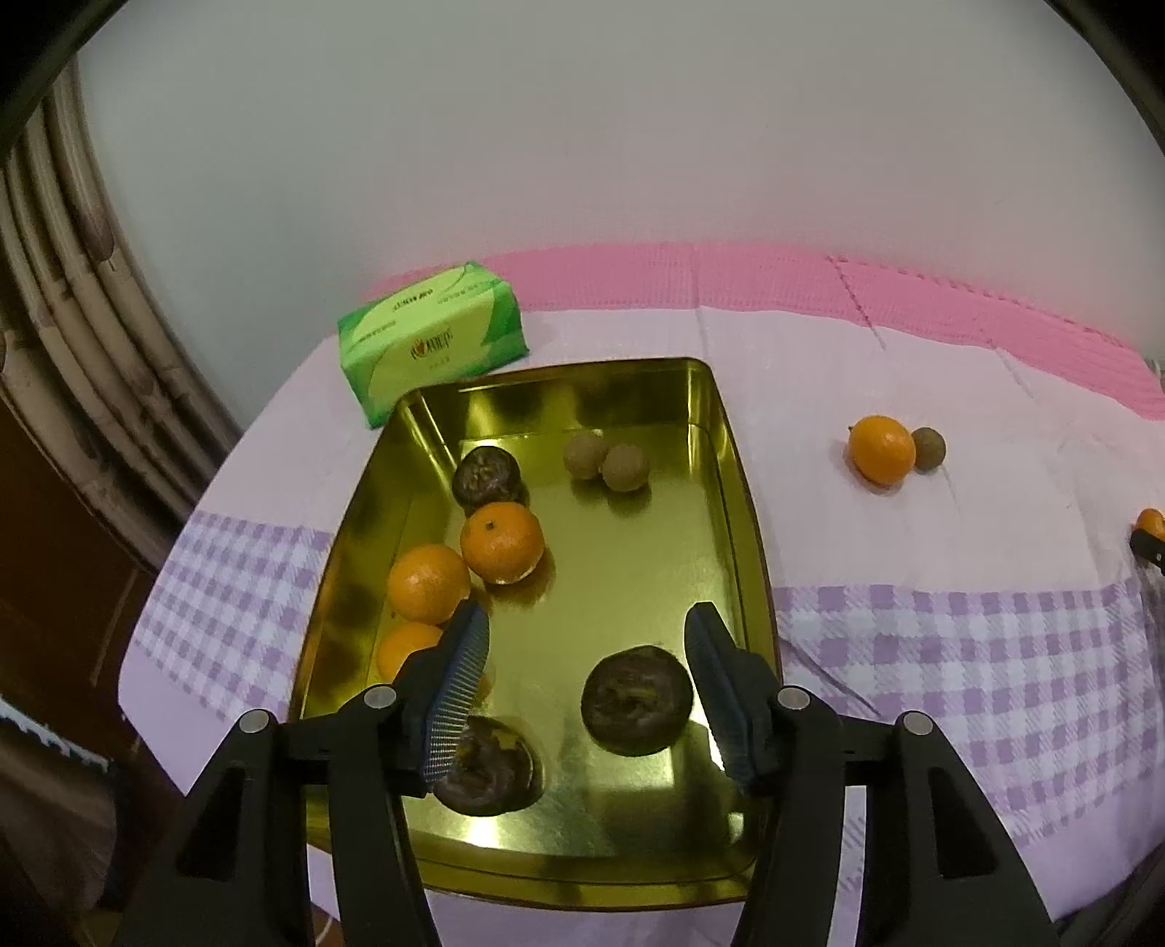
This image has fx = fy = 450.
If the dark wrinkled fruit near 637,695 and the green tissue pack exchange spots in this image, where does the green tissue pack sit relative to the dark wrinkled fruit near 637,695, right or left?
right

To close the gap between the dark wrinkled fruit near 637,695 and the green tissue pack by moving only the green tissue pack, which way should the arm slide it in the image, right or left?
right

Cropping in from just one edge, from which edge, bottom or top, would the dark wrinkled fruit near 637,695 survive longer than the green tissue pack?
top

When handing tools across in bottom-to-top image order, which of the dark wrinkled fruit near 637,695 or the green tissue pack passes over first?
the dark wrinkled fruit

